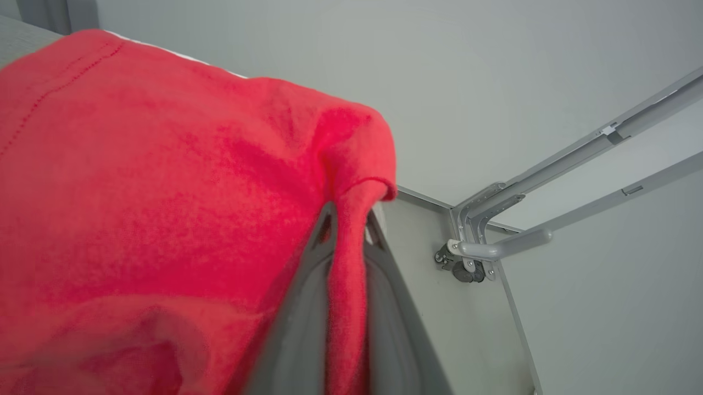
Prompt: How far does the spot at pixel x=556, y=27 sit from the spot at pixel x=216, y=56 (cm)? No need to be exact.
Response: Around 59 cm, point to point.

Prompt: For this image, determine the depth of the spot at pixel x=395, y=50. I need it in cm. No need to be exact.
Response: 48 cm, roughly.

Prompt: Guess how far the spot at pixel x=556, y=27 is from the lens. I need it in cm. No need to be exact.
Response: About 45 cm from the camera.

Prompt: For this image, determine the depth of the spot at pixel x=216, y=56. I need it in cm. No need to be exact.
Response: Around 47 cm.

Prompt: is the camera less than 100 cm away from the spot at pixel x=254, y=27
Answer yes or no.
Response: Yes.

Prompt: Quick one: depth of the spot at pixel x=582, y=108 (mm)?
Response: About 569 mm.

